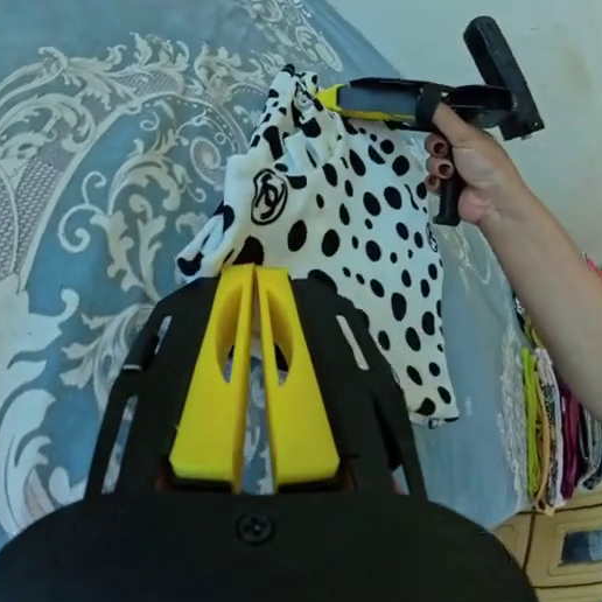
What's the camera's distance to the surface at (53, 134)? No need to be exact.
16 cm.
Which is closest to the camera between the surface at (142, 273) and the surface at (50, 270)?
The surface at (50, 270).
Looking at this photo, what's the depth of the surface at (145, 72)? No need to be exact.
23 cm.
